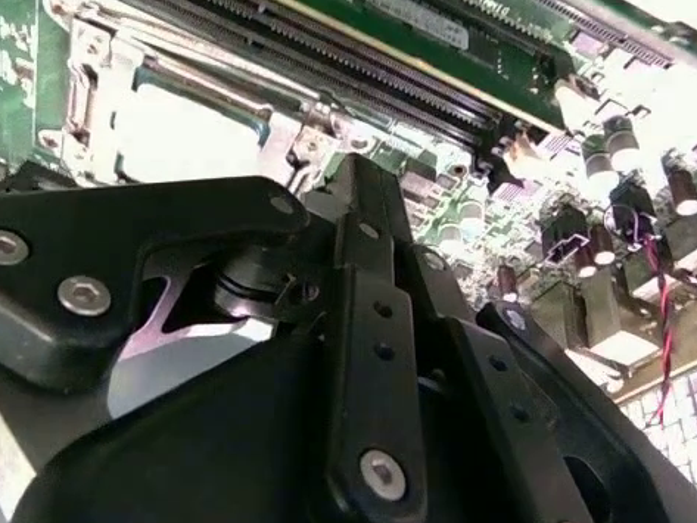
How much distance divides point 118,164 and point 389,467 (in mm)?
163

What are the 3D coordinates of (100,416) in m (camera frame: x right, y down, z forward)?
(-0.032, 0.020, 0.074)

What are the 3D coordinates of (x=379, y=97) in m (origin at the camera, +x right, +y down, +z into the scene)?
(0.009, -0.046, 0.162)

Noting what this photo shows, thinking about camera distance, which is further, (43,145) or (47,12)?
(43,145)

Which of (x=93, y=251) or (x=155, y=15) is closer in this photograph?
(x=93, y=251)

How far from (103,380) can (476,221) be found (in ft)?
0.448

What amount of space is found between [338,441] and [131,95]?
141mm

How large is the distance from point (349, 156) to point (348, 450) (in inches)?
3.91

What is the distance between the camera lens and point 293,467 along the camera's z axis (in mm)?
71

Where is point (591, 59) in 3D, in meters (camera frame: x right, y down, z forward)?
(0.062, -0.052, 0.149)

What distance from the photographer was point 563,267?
0.210 metres

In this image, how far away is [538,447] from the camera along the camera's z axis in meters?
0.083

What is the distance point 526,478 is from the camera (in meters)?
0.076

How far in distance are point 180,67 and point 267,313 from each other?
0.291ft

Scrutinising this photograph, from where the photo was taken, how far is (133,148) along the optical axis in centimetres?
18.6

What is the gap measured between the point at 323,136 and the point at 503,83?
0.204 feet

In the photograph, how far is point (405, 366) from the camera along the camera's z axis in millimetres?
85

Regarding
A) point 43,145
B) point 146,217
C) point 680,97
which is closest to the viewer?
point 146,217

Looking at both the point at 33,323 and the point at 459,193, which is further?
the point at 459,193

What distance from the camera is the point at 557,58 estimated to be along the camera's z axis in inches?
5.70

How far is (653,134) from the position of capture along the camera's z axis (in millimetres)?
164

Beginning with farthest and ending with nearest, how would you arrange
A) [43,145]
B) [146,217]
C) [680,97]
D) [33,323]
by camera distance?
[43,145] → [680,97] → [146,217] → [33,323]

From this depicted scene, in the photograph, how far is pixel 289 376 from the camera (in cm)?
8.2
